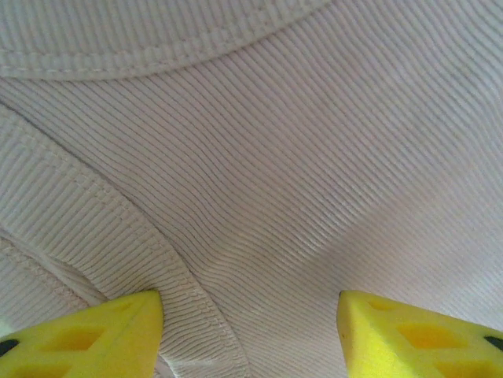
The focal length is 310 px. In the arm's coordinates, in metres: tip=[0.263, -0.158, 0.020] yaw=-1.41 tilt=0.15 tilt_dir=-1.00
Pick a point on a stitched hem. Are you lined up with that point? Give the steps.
Stitched hem: pixel (118, 213)
Spot straight below the gripper: (247, 295)
Offset right in the picture ~ -0.033 m
Offset up in the picture ~ 0.033 m
Picture right, in the arm's axes = (cos(yaw), sin(yaw)) = (cos(-1.41), sin(-1.41)) = (0.160, -0.987)
Picture up, in the arm's axes = (-sin(yaw), cos(yaw)) = (0.987, 0.160)
Move = offset right * picture right + offset up * picture up = -0.033 * (0.160, -0.987) + 0.033 * (0.987, 0.160) = (0.027, 0.038) m
Goal = tip + move = (0.263, -0.158) + (0.027, 0.038) = (0.290, -0.120) m
Length of the move = sqrt(0.027**2 + 0.038**2) = 0.047 m
Lined up (within 0.02 m)? 0.047 >= 0.02, so no
